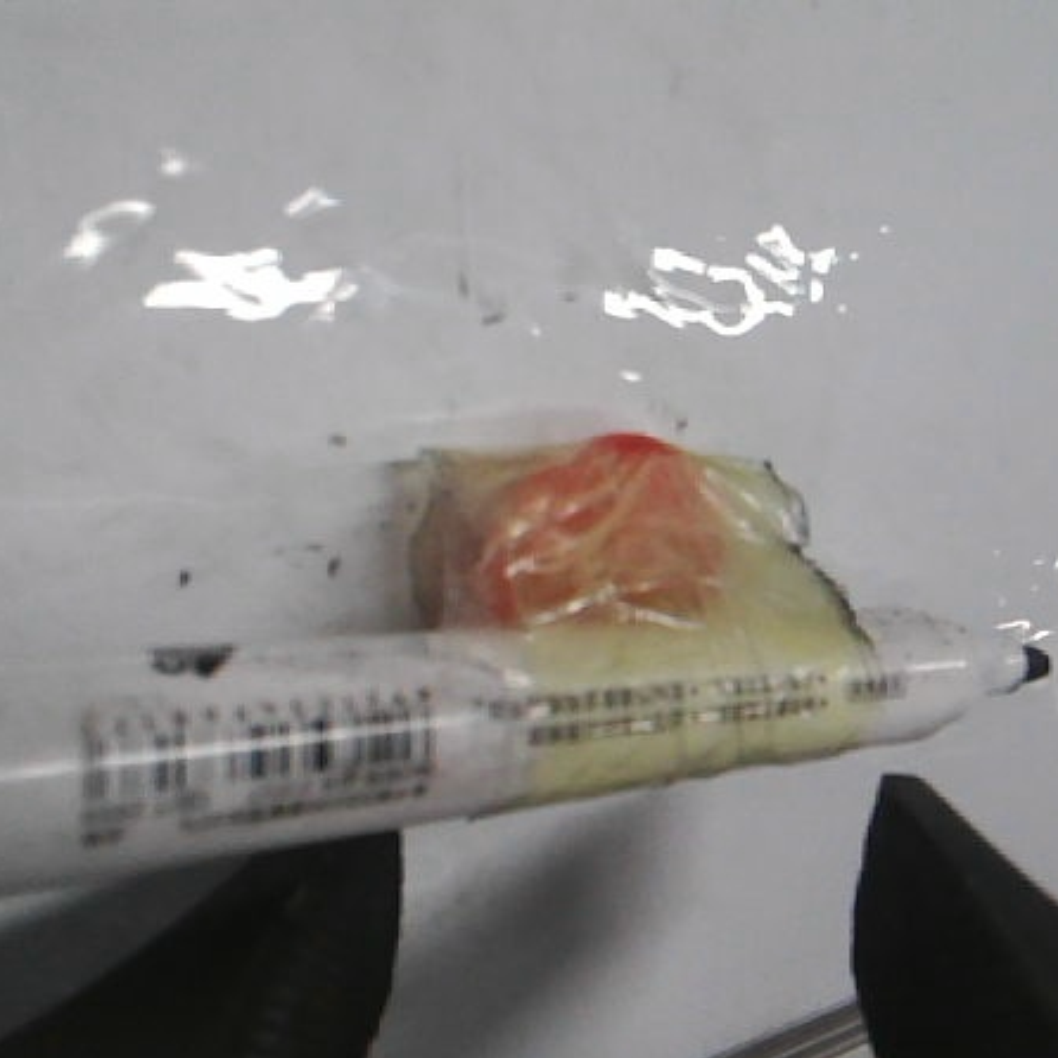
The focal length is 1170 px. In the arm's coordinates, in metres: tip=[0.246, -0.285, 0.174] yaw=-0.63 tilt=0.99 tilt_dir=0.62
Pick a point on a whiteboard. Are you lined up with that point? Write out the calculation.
Whiteboard: pixel (217, 259)
Spot straight below the gripper: (503, 923)
Error right in the picture ≈ -0.051 m
Error up in the picture ≈ 0.038 m
Picture right, in the arm's axes = (cos(yaw), sin(yaw)) = (cos(-0.63), sin(-0.63)) = (0.808, -0.589)
Picture up, in the arm's axes = (-sin(yaw), cos(yaw)) = (0.589, 0.808)
Move = error right * picture right + error up * picture up = -0.051 * (0.808, -0.589) + 0.038 * (0.589, 0.808) = (-0.019, 0.061) m
Target = tip + move = (0.246, -0.285) + (-0.019, 0.061) = (0.227, -0.224) m
Distance to move = sqrt((-0.019)^2 + 0.061^2) = 0.064 m
Lined up (within 0.02 m)? 0.064 >= 0.02, so no
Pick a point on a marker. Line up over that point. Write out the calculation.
Marker: pixel (22, 776)
Spot straight below the gripper: (503, 923)
Error right in the picture ≈ -0.054 m
Error up in the picture ≈ -0.007 m, ignoring height (the point only appears above the landing spot because of the viewpoint)
Picture right, in the arm's axes = (cos(yaw), sin(yaw)) = (cos(-0.63), sin(-0.63)) = (0.808, -0.589)
Picture up, in the arm's axes = (-sin(yaw), cos(yaw)) = (0.589, 0.808)
Move = error right * picture right + error up * picture up = -0.054 * (0.808, -0.589) + (-0.007) * (0.589, 0.808) = (-0.048, 0.026) m
Target = tip + move = (0.246, -0.285) + (-0.048, 0.026) = (0.198, -0.259) m
Distance to move = sqrt((-0.048)^2 + 0.026^2) = 0.055 m
Lined up already (within 0.02 m)? 0.055 >= 0.02, so no
